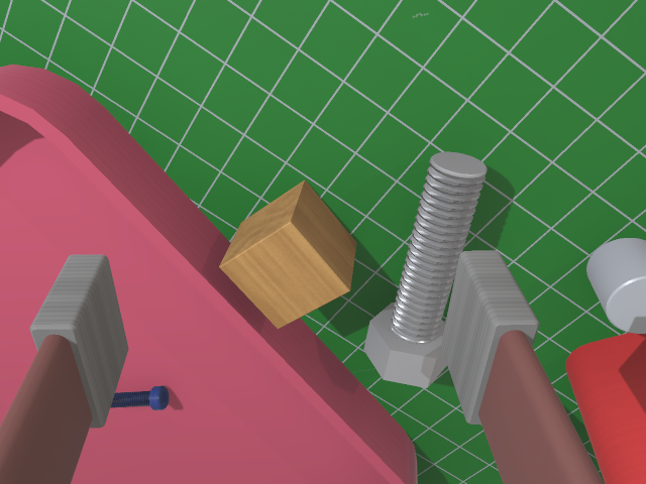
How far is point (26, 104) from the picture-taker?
0.614 ft

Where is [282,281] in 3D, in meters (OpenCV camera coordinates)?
(-0.015, 0.015, 0.207)

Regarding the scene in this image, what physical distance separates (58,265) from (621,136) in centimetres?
24.2

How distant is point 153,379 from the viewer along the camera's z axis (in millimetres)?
291

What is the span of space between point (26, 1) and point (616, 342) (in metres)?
0.269

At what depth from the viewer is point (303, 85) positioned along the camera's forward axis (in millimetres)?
203

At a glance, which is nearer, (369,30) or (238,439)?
(369,30)

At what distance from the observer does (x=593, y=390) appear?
0.752 feet

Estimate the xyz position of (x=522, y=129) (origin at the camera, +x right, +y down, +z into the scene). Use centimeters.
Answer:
(7.0, -4.0, 20.3)

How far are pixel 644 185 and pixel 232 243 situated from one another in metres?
0.153

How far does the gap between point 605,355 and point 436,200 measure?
0.348 feet

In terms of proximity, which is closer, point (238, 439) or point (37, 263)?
point (37, 263)

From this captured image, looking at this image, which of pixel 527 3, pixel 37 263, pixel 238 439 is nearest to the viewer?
pixel 527 3

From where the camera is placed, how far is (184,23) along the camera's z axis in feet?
0.645

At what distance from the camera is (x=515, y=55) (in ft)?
0.625

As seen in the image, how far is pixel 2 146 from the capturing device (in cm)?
22.8

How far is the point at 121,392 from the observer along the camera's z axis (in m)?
0.293
